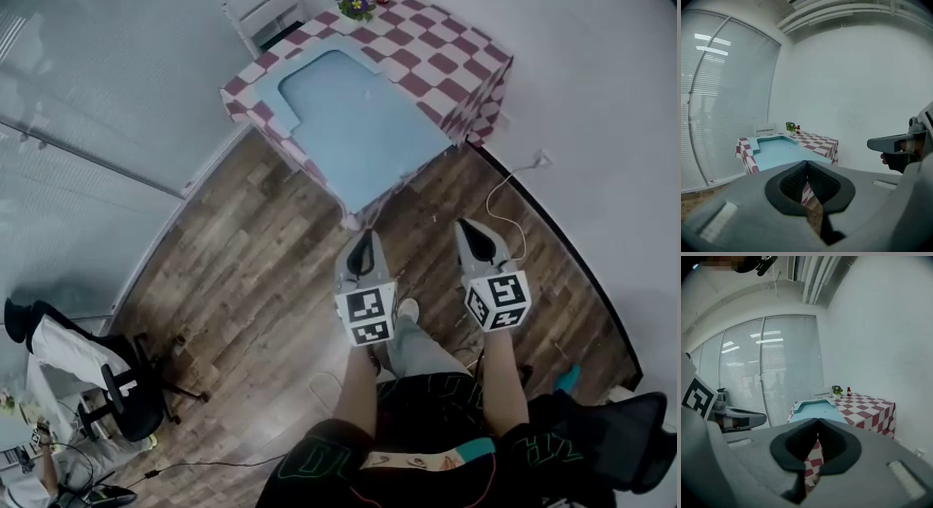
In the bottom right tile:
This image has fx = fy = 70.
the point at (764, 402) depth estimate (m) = 1.2
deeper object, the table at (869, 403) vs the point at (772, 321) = point at (772, 321)
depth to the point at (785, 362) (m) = 1.3
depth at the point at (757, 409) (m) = 1.2
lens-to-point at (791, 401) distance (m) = 1.3
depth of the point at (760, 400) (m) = 1.2
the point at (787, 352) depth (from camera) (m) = 1.3
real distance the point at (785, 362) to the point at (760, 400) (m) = 0.8
